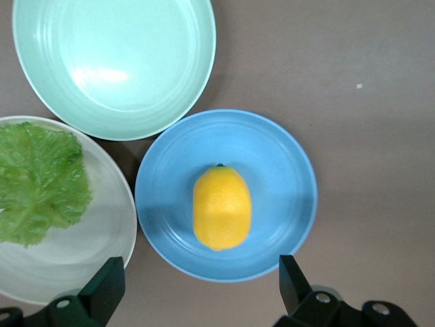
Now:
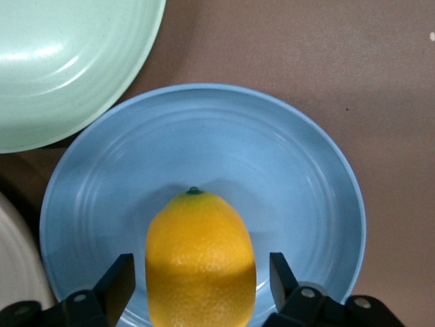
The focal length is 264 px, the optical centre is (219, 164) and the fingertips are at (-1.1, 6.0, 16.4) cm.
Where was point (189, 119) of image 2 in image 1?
[219, 127]
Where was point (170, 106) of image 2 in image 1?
[209, 120]
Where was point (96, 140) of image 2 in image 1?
[168, 137]
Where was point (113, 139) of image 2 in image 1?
[176, 136]
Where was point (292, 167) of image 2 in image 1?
[276, 158]
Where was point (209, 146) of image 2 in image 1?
[229, 142]
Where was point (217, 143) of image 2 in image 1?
[234, 141]
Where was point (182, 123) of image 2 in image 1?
[215, 129]
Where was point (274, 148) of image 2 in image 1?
[266, 146]
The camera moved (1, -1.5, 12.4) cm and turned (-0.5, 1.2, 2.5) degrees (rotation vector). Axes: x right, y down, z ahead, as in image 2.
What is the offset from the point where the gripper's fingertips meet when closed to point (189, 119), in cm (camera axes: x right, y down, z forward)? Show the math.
Match in image 1: (219, 127)
Lens distortion: small
Corrected for the turn = (219, 127) rotated by (0.5, -1.2, -2.5) degrees = (212, 125)
Shift in x = 212 − 189 = 23 px
Pixels from centre = 212 − 219 = -7 px
Depth = (focal length × move right − pixels from centre × move ahead) ÷ shift = (264 × 1 − (-7) × 12.4) ÷ 23 = (264 − (-86.8)) ÷ 23 = 350.8 ÷ 23 = 15.3 cm
Right of the camera = (x − centre x) × depth ÷ focal length = (189 − 219) × 15.3 ÷ 264 = -1.7 cm
Down from the camera = (y − centre y) × depth ÷ focal length = (119 − 164) × 15.3 ÷ 264 = -2.6 cm
Offset = (right, down, depth) − fingertips = (-1.7, -2.6, 15.3) − (-1.1, 6.0, 16.4) = (-0.6, -8.6, -1.1) cm
If I closed now, would that point be between the fingertips? no
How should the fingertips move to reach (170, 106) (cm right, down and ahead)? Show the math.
Match in image 1: (209, 120)
Lens distortion: small
Corrected for the turn = (209, 120) rotated by (0.5, -1.2, -2.5) degrees = (201, 118)
Shift in x = 201 − 170 = 31 px
Pixels from centre = 201 − 219 = -18 px
Depth = (focal length × move right − pixels from centre × move ahead) ÷ shift = (264 × 1 − (-18) × 12.4) ÷ 31 = (264 − (-223.2)) ÷ 31 = 487.2 ÷ 31 = 15.7 cm
Right of the camera = (x − centre x) × depth ÷ focal length = (170 − 219) × 15.7 ÷ 264 = -2.9 cm
Down from the camera = (y − centre y) × depth ÷ focal length = (106 − 164) × 15.7 ÷ 264 = -3.4 cm
Offset = (right, down, depth) − fingertips = (-2.9, -3.4, 15.7) − (-1.1, 6.0, 16.4) = (-1.8, -9.4, -0.7) cm
If I closed now, would that point be between the fingertips? no
